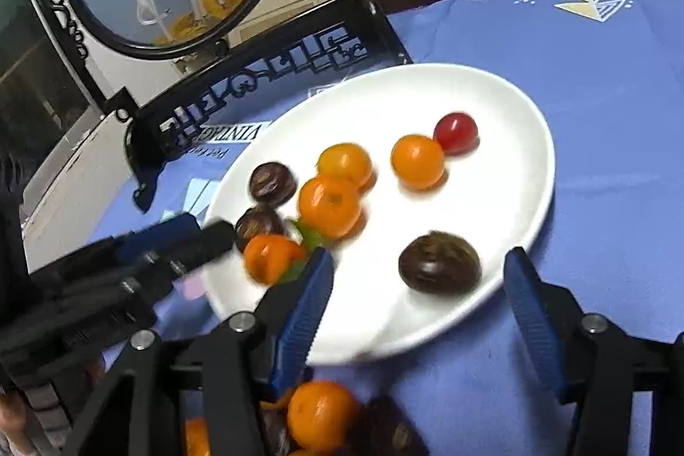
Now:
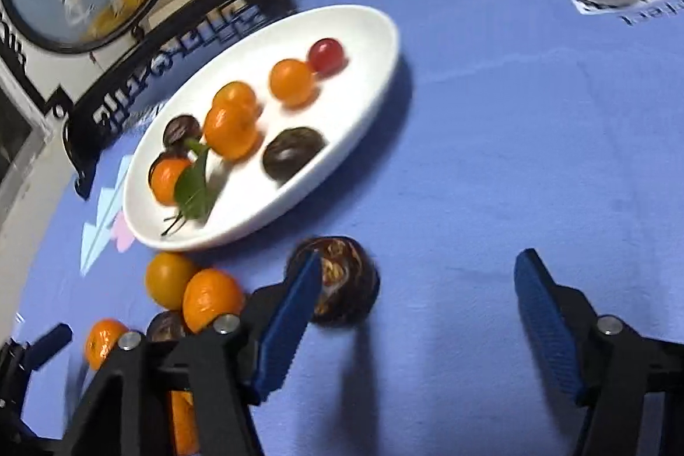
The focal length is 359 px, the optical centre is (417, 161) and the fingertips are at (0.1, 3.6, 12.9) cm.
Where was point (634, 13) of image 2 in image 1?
out of view
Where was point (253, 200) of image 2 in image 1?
[375, 308]
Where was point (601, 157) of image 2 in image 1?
out of view
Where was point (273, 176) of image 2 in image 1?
[415, 289]
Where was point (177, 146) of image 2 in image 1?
[267, 201]
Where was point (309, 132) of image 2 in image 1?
[466, 247]
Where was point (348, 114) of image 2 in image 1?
[490, 220]
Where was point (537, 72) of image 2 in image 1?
[679, 197]
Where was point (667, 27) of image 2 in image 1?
out of view
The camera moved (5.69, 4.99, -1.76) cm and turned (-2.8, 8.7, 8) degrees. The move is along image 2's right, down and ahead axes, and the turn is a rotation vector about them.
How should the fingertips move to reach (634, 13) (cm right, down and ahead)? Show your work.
In image 1: out of view, so can't triangulate
Estimated depth ≈ 23.1 cm
Right of the camera ≈ 17.4 cm
Down from the camera ≈ -11.9 cm
From the fingertips = (right, down, depth) − fingertips = (17.4, -11.9, 23.1) − (0.1, 3.6, 12.9) = (17.3, -15.5, 10.2) cm
Is that point where the fingertips would close? no
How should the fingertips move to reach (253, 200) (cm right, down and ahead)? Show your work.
In image 1: (375, 308)
Lens distortion: small
Corrected for the turn = (375, 308) rotated by (2.8, -8.7, -8) degrees = (340, 300)
Parallax in y = 300 − 200 = 100 px
Pixels from centre = 300 − 161 = 139 px
Depth = (focal length × move down − pixels from centre × move ahead) ÷ parallax = (359 × 4.99 − 139 × (-1.76)) ÷ 100 = (1791.41 − (-244.64)) ÷ 100 = 2036.05 ÷ 100 = 20.4 cm
Right of the camera ≈ -10.1 cm
Down from the camera ≈ 2.5 cm
From the fingertips = (right, down, depth) − fingertips = (-10.1, 2.5, 20.4) − (0.1, 3.6, 12.9) = (-10.2, -1.1, 7.5) cm
Is that point where the fingertips would close? no
